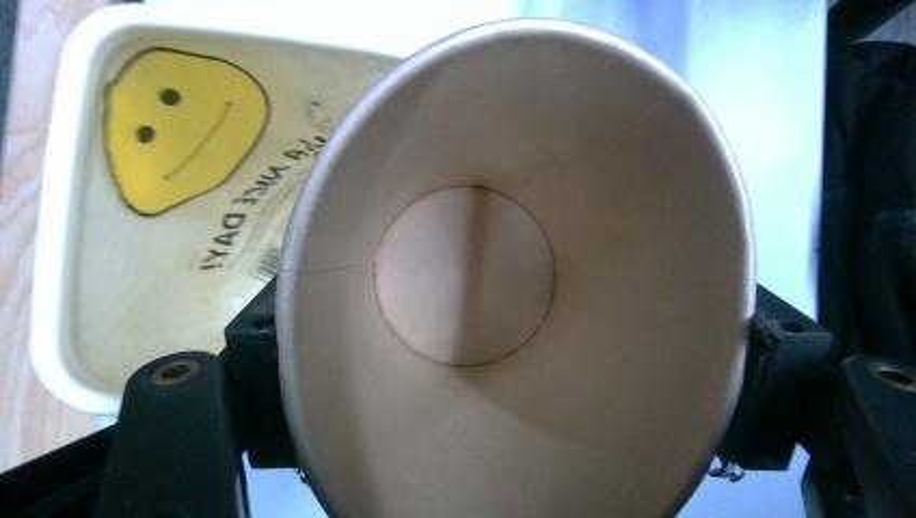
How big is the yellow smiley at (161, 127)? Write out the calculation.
Physical size ~ 6.9 cm
Edge pixels: (108, 153), (256, 83)
Apparent size = sqrt((256 - 108)**2 + (153 - 83)**2) = 164 px
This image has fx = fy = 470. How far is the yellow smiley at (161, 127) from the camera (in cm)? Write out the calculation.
Distance from the camera = focal length * physical size / apparent size = 470 * 6.9 / 164 = 19.8 cm
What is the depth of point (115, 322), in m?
0.204
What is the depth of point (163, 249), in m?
0.239
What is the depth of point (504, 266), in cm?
12.4
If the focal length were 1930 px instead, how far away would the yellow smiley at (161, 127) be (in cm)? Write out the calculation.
Distance from the camera = focal length * physical size / apparent size = 1930 * 6.9 / 164 = 81.2 cm
